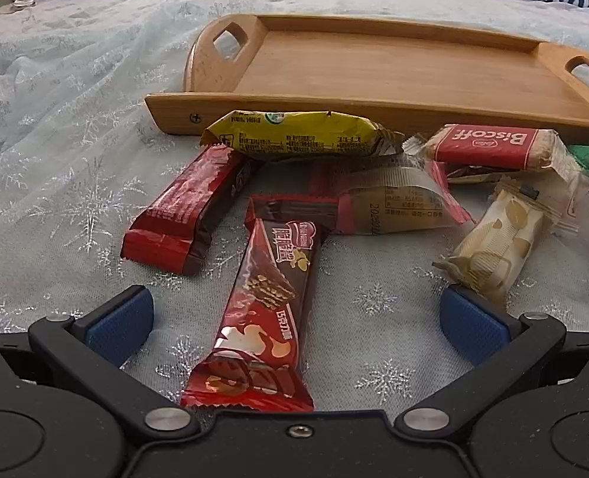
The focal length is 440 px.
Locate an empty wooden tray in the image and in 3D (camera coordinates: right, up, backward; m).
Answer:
(397, 79), at (0.081, 0.123, -0.322)

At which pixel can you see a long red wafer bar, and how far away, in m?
[269,303], 0.135 m

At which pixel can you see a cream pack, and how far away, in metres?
[497,241], 0.154 metres

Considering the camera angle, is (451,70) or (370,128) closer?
(370,128)

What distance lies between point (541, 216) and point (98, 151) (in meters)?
0.23

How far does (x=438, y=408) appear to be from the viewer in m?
0.07

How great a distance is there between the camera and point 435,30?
42.3 cm

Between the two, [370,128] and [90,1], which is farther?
[90,1]

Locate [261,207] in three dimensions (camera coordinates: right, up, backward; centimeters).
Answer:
(-1.3, 1.3, -17.7)

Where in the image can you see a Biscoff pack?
(492, 146)

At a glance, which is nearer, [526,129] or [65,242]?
[65,242]

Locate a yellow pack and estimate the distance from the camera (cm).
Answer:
[295, 134], 17.9 cm

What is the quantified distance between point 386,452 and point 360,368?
75 millimetres

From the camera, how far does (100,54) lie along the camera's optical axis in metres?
0.34

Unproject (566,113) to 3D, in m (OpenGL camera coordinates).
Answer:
(0.212, 0.092, -0.286)

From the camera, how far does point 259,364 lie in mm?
119

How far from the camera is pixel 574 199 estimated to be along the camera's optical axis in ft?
0.59

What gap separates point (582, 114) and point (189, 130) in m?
0.30

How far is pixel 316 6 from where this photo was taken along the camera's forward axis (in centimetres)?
58.8

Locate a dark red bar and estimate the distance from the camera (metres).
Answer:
(185, 214), 0.170 metres

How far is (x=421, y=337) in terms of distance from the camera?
0.458 ft

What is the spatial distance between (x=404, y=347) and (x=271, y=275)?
49 millimetres

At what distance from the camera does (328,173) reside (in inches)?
7.53
